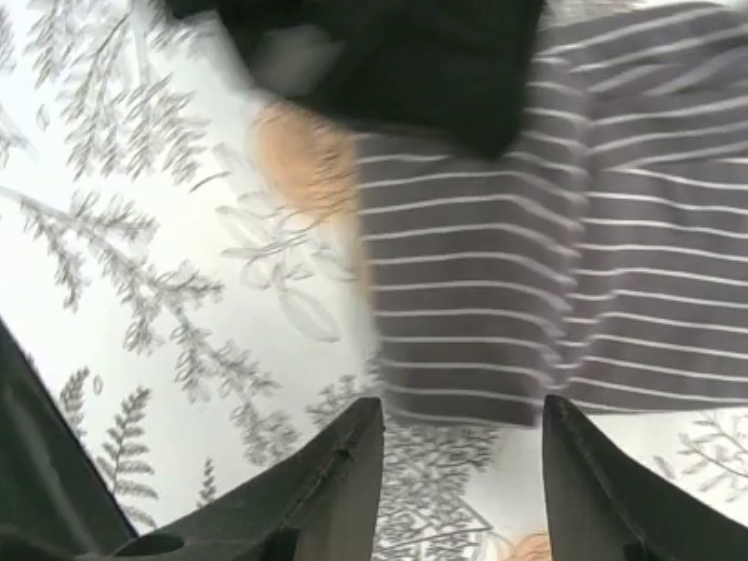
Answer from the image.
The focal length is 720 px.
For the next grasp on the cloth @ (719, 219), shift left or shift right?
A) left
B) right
B
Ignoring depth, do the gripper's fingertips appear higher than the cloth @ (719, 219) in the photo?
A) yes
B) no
B
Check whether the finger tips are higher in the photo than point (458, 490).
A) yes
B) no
A
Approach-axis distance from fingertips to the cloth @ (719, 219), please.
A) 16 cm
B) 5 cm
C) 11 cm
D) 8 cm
B
